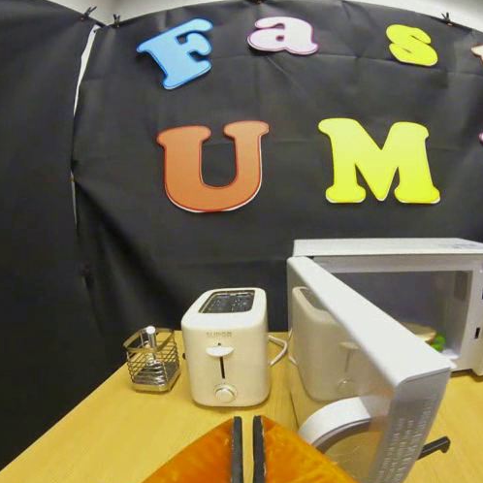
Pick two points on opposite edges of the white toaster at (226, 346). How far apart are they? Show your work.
Physical size ~ 11.0 cm
Edge pixels: (185, 349), (266, 345)
Apparent size = sqrt((266 - 185)**2 + (349 - 345)**2) = 81 px
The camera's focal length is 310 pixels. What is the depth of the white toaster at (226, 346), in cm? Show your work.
Distance = focal length * physical size / apparent size = 310 * 11.0 / 81 = 42.1 cm
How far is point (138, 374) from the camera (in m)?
0.472
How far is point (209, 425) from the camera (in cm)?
38.8
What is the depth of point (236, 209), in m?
0.760
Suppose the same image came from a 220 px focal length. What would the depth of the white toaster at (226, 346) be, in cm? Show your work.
Distance = focal length * physical size / apparent size = 220 * 11.0 / 81 = 29.9 cm
